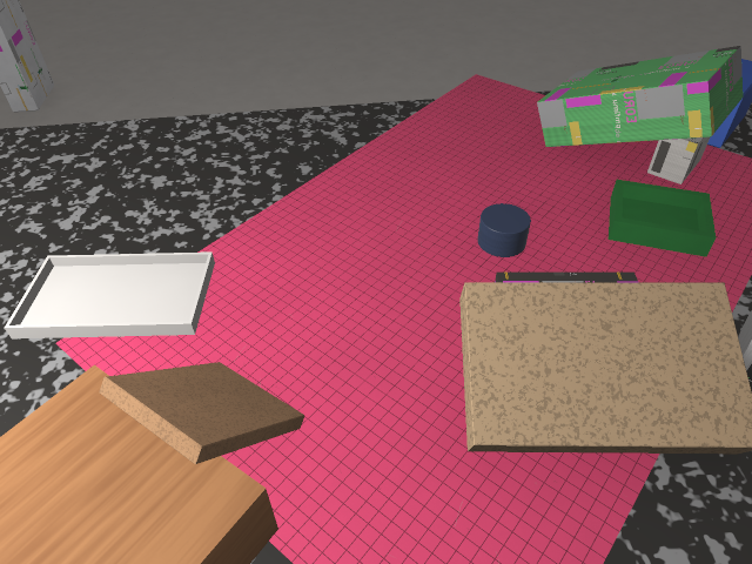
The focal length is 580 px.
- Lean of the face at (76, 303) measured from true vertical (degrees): 90
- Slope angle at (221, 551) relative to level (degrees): 90
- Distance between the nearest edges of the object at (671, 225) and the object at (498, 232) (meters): 0.066
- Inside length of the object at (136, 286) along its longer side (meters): 0.121
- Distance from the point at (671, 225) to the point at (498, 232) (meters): 0.149
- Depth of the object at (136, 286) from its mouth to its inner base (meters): 0.009
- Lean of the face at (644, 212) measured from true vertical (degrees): 90
